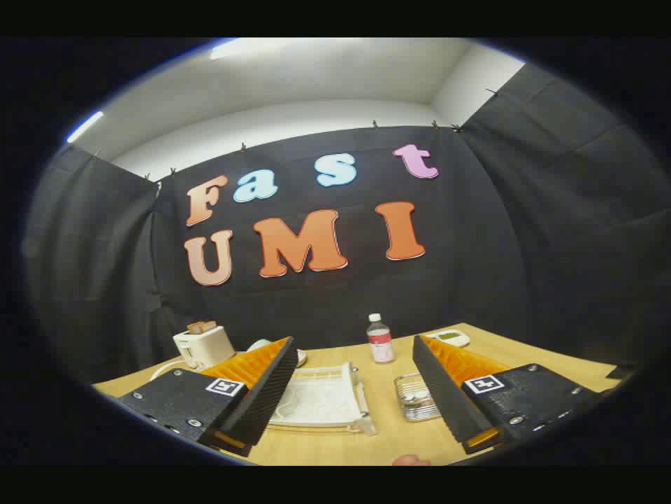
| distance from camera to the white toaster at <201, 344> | 55cm |
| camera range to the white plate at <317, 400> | 38cm |
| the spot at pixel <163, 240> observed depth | 90cm |
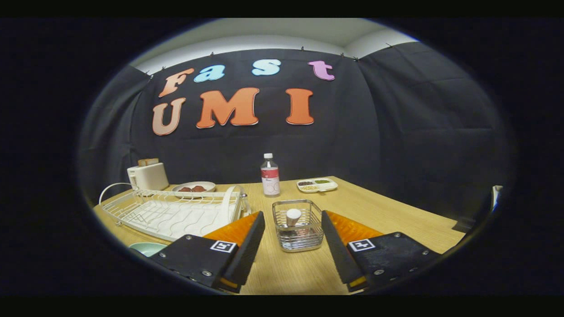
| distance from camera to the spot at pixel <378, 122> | 80cm |
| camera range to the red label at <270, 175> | 49cm |
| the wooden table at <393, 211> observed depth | 30cm |
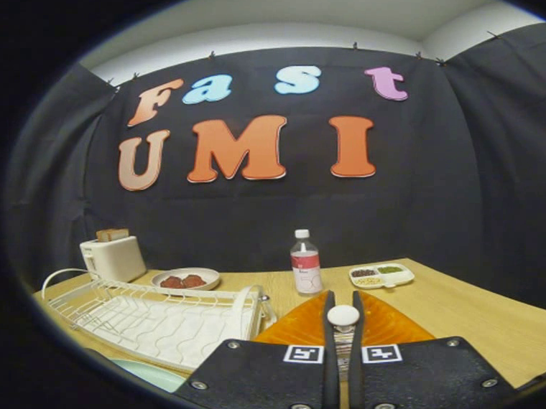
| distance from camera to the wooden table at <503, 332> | 16cm |
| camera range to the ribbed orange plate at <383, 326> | 8cm |
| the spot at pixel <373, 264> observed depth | 71cm |
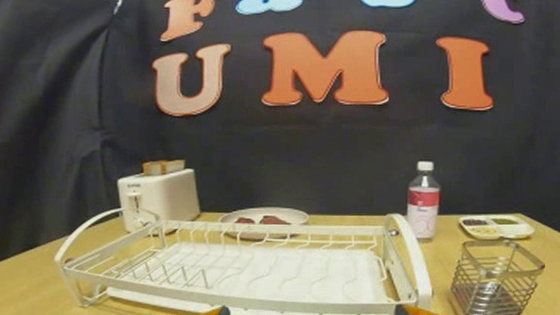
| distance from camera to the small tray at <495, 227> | 57cm |
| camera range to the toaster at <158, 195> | 64cm |
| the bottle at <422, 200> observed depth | 54cm |
